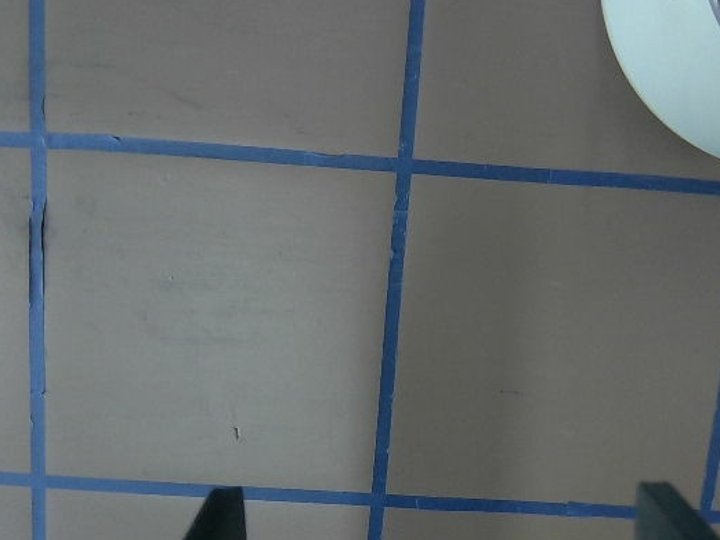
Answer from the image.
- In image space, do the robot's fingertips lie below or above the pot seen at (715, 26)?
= below
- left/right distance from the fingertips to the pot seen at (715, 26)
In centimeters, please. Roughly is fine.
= right: 14
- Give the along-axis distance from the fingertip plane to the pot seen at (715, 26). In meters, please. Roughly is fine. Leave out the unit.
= 0.16
